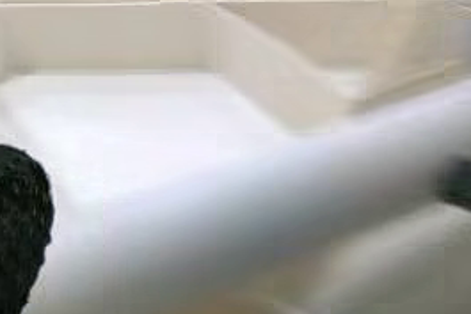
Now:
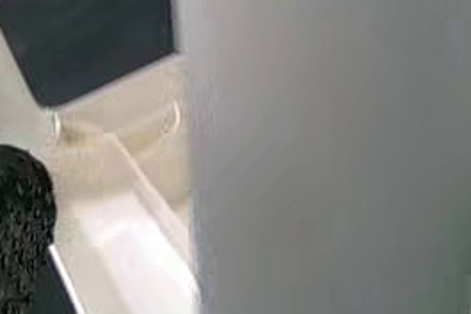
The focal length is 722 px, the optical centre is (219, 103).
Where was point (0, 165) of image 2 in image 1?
on the gripper
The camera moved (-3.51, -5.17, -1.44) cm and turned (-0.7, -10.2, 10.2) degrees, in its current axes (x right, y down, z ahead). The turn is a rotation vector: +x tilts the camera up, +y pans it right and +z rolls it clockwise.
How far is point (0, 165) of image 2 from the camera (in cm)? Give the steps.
In image 1: it moves with the camera, so can't triangulate
Depth ≈ 9.0 cm
